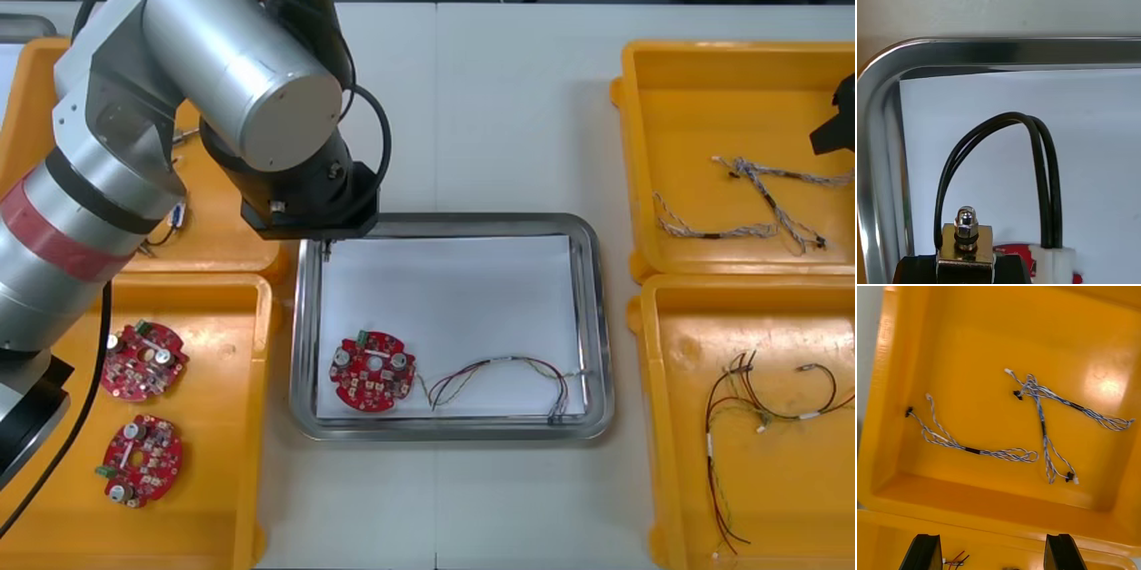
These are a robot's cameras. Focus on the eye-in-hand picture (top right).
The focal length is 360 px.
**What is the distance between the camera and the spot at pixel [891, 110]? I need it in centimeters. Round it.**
~17 centimeters

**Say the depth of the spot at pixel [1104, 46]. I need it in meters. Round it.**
~0.15 meters

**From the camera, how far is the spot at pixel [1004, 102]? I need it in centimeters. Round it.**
~19 centimeters

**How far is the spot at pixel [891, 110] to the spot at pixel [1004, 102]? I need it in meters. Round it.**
~0.06 meters

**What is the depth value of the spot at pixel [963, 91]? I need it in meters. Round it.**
~0.18 meters

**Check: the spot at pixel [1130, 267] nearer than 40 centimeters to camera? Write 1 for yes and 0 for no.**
1

